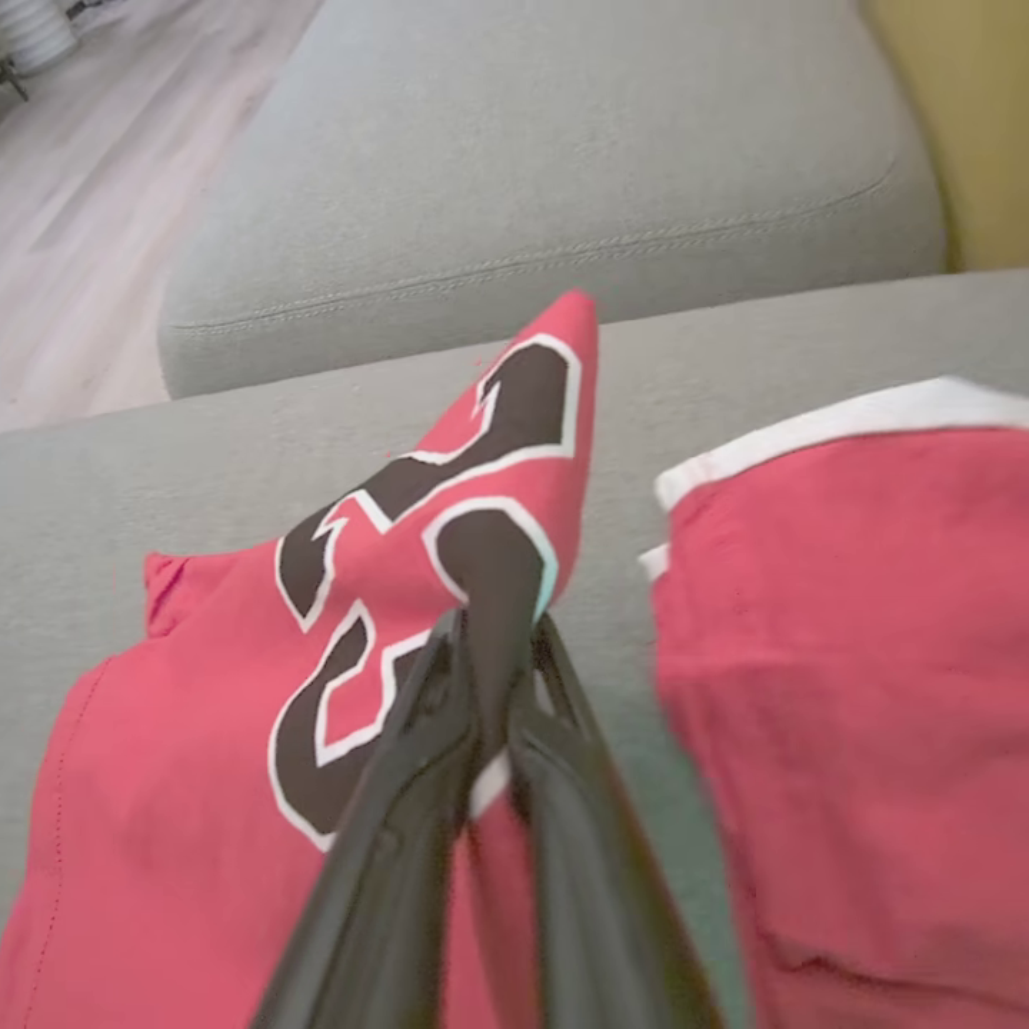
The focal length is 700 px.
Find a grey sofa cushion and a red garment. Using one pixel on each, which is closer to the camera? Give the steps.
Grey sofa cushion: at (503, 152), depth ≈ 45.8 cm
Red garment: at (116, 948), depth ≈ 18.2 cm
Depths: 18.2 < 45.8
Closer: red garment
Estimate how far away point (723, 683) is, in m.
0.173
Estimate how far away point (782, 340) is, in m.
0.294
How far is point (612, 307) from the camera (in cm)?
42.7
